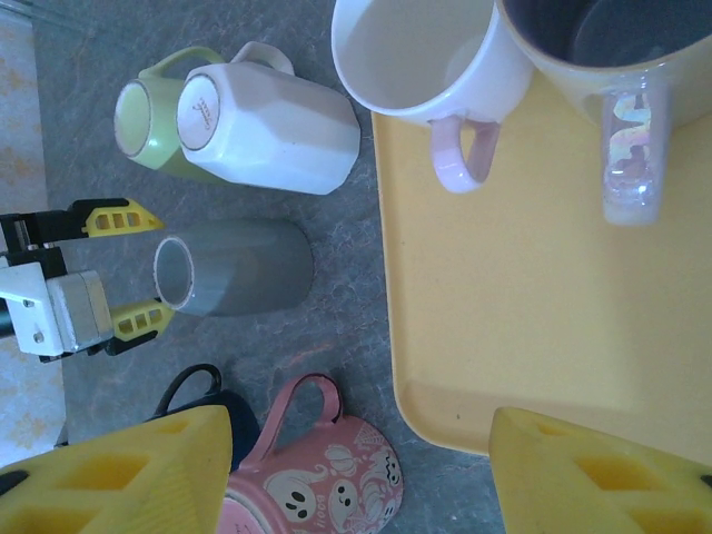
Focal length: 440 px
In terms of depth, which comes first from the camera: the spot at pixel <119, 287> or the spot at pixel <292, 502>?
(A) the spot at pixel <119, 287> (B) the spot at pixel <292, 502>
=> (B) the spot at pixel <292, 502>
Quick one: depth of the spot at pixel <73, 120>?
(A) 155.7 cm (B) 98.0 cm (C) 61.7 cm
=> (C) 61.7 cm
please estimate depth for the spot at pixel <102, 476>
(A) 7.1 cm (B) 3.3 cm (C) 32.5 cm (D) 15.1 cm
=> (A) 7.1 cm
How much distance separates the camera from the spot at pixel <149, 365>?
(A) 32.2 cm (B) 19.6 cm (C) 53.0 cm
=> (C) 53.0 cm
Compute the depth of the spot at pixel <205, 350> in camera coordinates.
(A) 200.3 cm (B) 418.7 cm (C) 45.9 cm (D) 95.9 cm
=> (C) 45.9 cm
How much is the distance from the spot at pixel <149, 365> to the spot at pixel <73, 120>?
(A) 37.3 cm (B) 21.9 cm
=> (A) 37.3 cm
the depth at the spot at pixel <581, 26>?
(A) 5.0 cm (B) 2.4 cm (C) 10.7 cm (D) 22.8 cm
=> (D) 22.8 cm
